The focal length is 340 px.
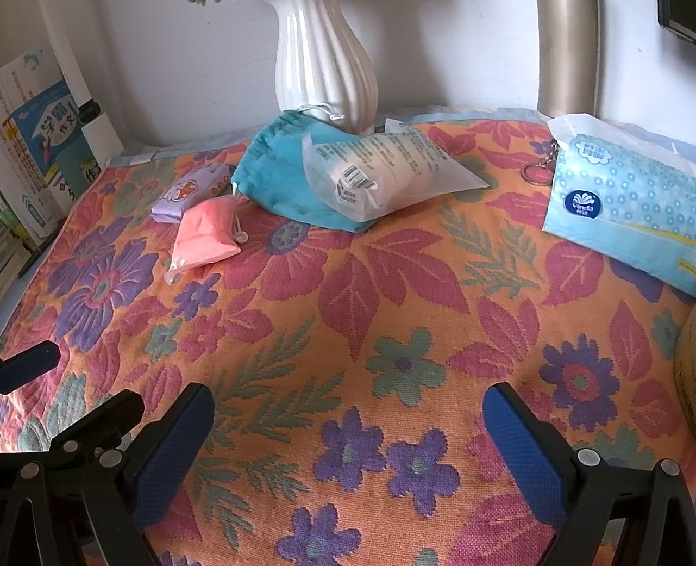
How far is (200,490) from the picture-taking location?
0.11 meters

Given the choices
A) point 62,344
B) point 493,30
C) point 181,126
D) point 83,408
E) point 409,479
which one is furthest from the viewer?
point 181,126

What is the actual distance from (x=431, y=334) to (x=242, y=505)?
0.352 ft

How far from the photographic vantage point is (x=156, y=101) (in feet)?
1.23

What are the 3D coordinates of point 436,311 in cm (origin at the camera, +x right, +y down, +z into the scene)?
(4.1, 1.3, 15.1)

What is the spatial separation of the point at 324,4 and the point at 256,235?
0.20 m

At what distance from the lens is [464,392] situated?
0.12m

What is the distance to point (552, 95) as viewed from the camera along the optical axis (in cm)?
26.6

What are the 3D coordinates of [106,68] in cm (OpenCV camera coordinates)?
(-36.1, -32.5, 32.6)

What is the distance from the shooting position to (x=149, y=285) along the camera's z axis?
204 mm

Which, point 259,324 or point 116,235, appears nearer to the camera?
point 259,324

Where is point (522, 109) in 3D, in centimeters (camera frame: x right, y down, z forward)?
(20.0, -20.2, 31.1)

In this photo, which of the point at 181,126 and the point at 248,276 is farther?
the point at 181,126

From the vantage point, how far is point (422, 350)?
139 mm

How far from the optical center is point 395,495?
100mm

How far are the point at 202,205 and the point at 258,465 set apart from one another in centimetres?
16.9

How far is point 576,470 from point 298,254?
17.2cm

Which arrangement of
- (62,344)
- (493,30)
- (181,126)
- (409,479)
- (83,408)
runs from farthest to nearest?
(181,126), (493,30), (62,344), (83,408), (409,479)

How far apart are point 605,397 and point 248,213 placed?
0.25 meters

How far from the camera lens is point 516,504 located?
0.09m

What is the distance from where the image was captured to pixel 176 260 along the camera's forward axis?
7.59 inches

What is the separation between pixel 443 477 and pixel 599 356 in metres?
0.09

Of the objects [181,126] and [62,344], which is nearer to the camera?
[62,344]
